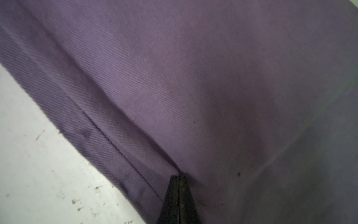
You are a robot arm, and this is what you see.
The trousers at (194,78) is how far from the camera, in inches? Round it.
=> 4
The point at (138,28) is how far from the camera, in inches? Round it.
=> 3
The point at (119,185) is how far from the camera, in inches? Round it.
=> 4
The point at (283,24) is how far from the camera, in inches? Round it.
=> 4
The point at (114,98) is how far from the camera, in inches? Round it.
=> 3
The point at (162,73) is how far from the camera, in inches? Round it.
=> 3
